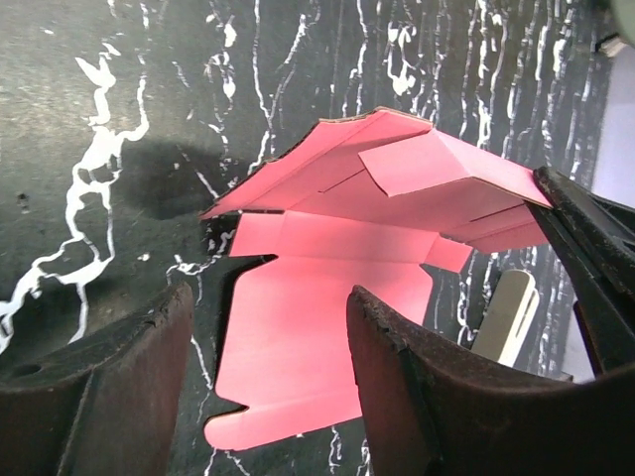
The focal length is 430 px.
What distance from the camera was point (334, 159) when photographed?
0.492 feet

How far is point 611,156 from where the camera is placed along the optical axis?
0.686 meters

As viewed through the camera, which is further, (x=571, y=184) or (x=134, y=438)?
(x=571, y=184)

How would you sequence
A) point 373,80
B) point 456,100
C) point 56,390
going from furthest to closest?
point 456,100
point 373,80
point 56,390

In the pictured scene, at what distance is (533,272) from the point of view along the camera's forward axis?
1.735 ft

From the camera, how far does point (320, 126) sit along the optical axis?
0.128m

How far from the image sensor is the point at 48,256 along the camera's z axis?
0.140m

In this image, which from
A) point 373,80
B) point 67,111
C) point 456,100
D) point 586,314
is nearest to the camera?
point 67,111

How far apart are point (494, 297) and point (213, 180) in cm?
34.8

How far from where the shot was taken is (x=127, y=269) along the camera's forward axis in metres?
0.162

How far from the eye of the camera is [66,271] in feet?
0.476

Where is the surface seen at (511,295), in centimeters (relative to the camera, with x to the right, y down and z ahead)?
(18.7, 5.6, 43.6)

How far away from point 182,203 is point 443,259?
0.176 meters

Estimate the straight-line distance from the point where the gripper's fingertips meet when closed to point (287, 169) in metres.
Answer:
0.044

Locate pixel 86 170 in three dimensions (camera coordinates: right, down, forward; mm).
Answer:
(-83, -24, 146)

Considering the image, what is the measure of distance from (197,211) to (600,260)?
0.525 feet

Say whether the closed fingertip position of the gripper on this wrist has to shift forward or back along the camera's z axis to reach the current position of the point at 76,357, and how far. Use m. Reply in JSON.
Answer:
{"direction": "back", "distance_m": 0.070}

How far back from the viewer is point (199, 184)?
7.14 inches

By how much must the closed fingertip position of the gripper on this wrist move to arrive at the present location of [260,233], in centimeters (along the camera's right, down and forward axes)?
(-0.8, -2.1, 4.3)

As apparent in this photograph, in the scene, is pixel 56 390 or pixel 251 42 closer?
pixel 56 390

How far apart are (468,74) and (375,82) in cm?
12.3

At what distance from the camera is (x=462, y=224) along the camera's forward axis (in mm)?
240

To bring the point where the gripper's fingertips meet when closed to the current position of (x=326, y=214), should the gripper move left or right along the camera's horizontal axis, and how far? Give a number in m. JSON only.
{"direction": "right", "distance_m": 0.022}

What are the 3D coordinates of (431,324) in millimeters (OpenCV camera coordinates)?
(91, 70, 357)

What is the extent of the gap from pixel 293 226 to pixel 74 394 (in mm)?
149

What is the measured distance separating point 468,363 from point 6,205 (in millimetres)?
141

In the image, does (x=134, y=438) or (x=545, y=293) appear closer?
(x=134, y=438)
